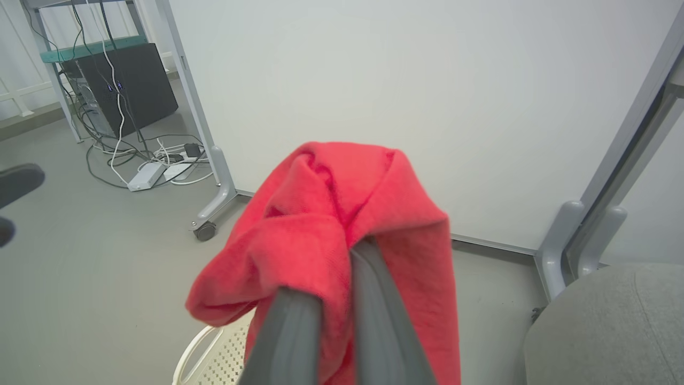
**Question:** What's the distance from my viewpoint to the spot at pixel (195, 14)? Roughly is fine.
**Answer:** Around 0.59 metres

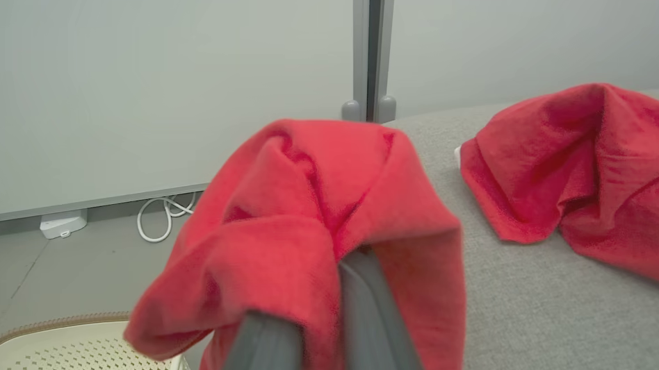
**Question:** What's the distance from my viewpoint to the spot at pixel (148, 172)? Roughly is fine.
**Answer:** Around 0.73 metres

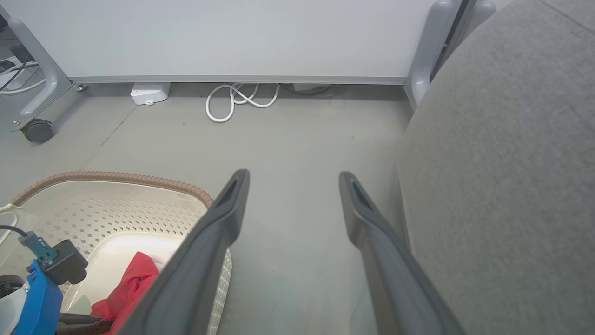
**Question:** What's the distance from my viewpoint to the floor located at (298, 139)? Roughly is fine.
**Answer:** Around 0.52 metres

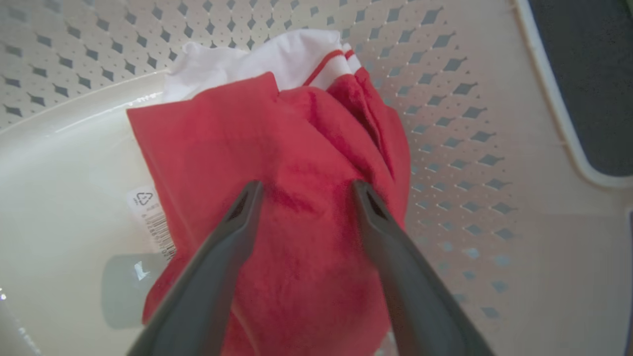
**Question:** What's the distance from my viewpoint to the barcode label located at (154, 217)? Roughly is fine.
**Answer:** Around 0.16 metres

